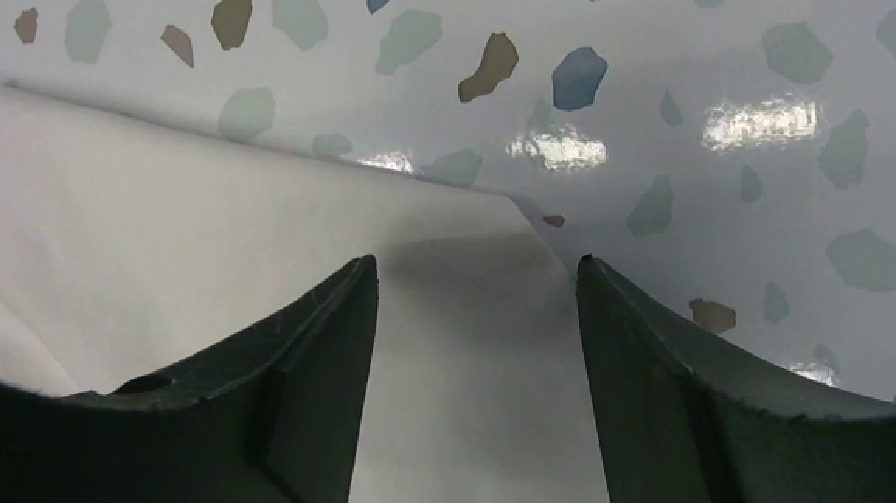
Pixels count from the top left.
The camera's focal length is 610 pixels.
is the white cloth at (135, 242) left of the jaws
yes
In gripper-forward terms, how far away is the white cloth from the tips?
24 millimeters
